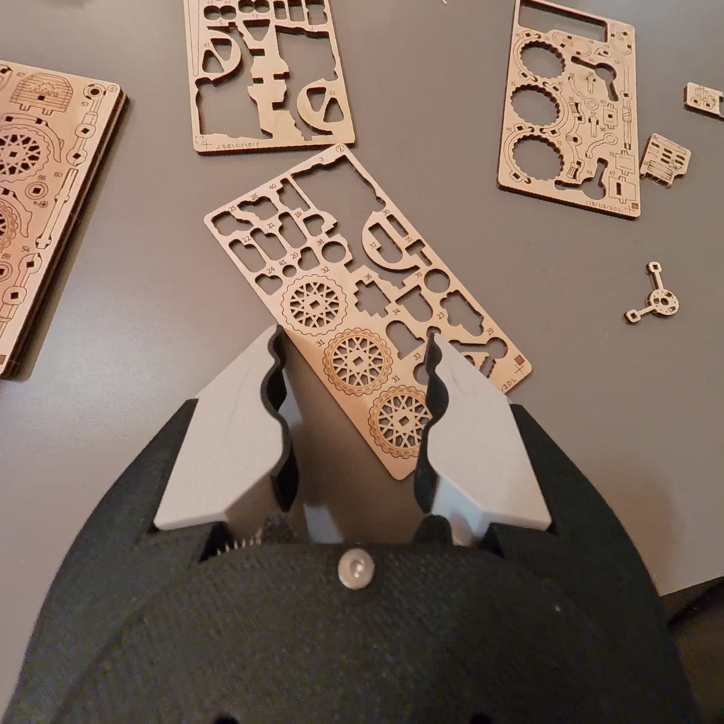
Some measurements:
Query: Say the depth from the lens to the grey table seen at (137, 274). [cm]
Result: The camera is 15.1 cm from the grey table seen at (137, 274).
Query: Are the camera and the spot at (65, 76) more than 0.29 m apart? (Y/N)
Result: N
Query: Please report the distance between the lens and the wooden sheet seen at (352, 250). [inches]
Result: Close to 6.5 in.
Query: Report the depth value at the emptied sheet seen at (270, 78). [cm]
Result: Approximately 18.1 cm.
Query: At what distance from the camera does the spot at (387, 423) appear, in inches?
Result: Depth: 5.8 in.
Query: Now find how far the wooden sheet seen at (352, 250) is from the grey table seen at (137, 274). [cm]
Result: It comes to 10.9 cm.
